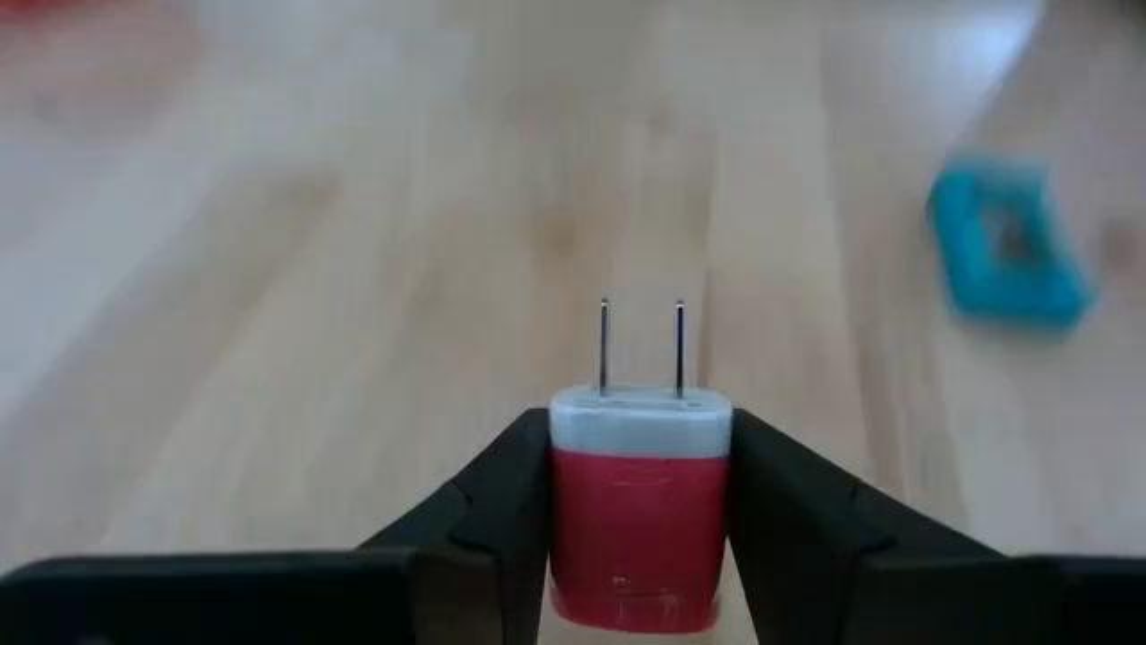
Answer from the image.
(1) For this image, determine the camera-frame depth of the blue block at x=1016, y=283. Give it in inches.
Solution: Depth: 7.1 in.
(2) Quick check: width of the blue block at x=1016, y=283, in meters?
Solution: Somewhere near 0.040 m.
